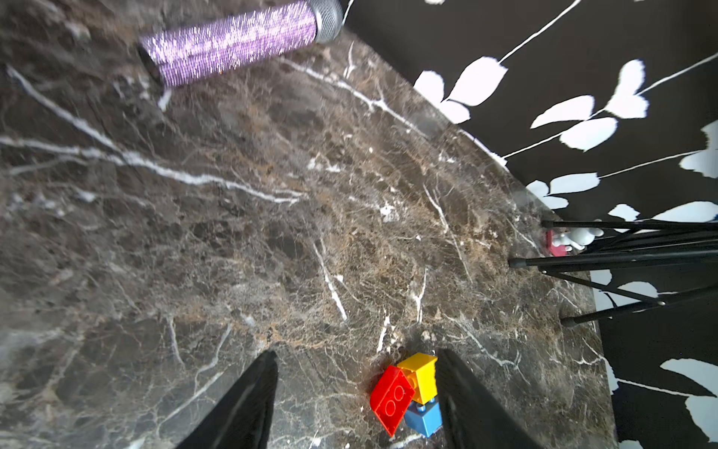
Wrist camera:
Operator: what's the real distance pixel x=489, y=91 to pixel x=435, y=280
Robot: In the real scene, pixel x=489, y=91 and pixel x=435, y=280 are separated by 34.2 cm, point to point.
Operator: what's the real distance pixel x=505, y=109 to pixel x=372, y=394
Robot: In the real scene, pixel x=505, y=109 and pixel x=372, y=394 are separated by 50.8 cm, point to point.
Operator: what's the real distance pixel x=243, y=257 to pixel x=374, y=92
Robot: In the real scene, pixel x=243, y=257 and pixel x=374, y=92 are separated by 29.7 cm, point to point.
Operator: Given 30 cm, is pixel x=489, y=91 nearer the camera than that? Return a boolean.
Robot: false
